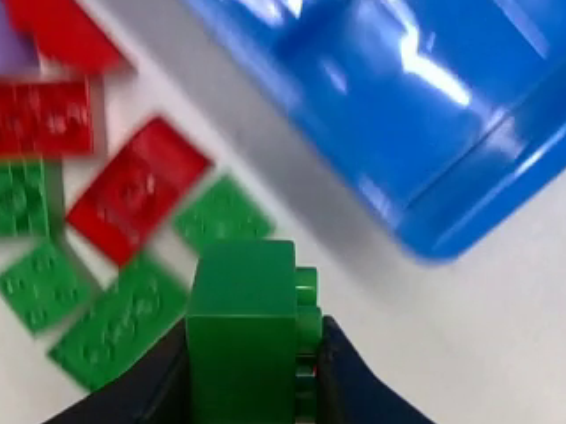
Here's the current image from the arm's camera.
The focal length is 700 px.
depth of the point at (x=427, y=53):
0.292m
the point at (x=489, y=255) z-depth:
0.301m
distance camera to the point at (x=512, y=29):
0.290m
measured depth of the point at (x=246, y=105):
0.300m
the point at (x=55, y=272) depth:
0.289m
viewer distance to the point at (x=549, y=30):
0.290m
